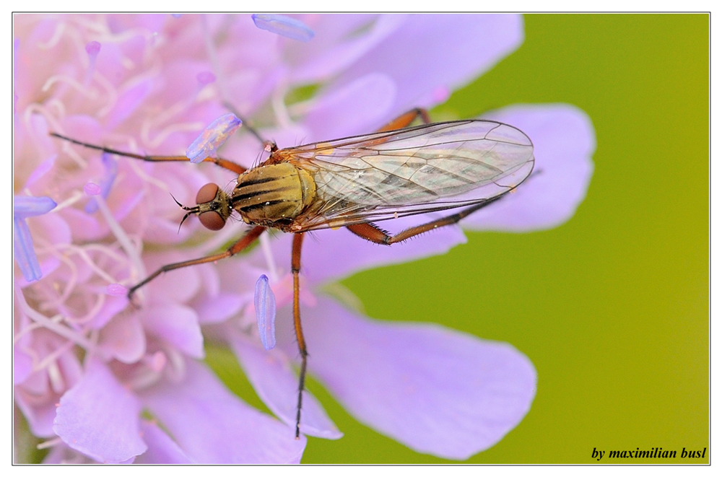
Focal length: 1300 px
From the viewpoint of this photo, the pink flower located at (217, 301) is 4.0 cm away.
In the real scene, the fly located at (361, 188) and the pink flower located at (217, 301) are separated by 0.6 cm, point to point.
